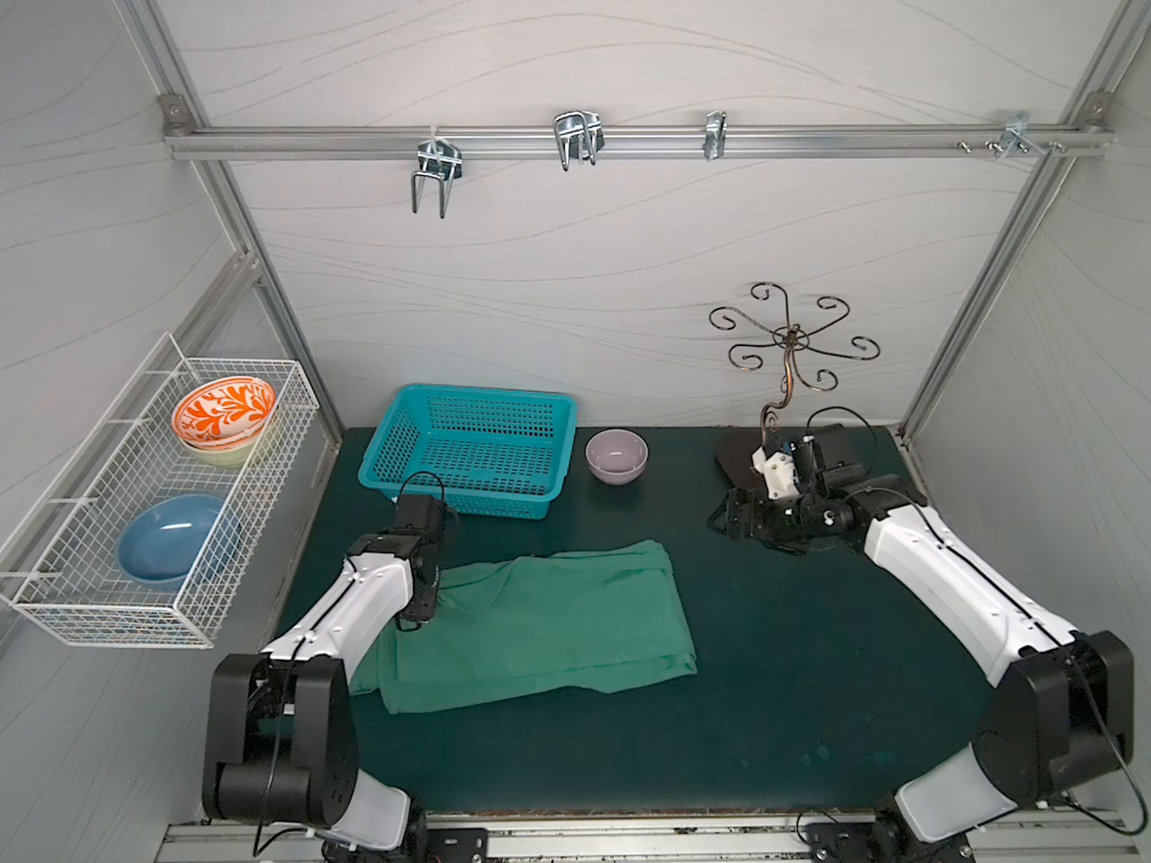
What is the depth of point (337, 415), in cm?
121.6
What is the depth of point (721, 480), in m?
1.160
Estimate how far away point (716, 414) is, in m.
1.236
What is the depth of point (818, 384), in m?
0.843
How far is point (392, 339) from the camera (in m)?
1.084
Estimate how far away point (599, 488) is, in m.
1.157
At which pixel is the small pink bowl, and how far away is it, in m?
(616, 456), 1.145 m
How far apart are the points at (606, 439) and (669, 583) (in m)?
0.301
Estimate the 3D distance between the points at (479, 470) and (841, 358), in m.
0.668
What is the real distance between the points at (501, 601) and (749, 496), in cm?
42.5
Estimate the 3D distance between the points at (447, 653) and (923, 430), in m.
1.022
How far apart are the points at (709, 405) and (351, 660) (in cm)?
89.0
